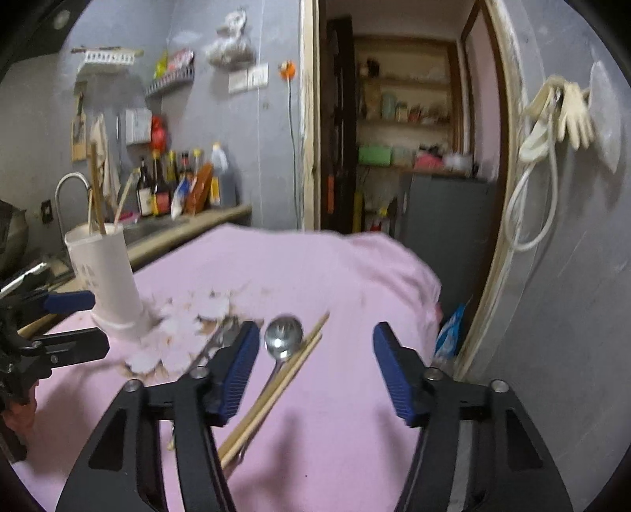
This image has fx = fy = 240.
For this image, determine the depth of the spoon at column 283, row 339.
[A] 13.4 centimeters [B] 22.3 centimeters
B
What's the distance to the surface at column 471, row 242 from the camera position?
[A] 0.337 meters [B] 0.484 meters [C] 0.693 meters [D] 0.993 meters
D
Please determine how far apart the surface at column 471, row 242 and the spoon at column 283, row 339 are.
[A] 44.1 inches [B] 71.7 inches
A
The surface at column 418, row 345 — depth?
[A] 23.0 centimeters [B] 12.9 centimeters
A
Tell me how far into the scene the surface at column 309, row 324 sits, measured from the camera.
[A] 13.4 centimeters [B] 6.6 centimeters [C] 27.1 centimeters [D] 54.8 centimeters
C
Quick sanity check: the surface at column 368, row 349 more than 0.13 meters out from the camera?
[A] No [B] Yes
B
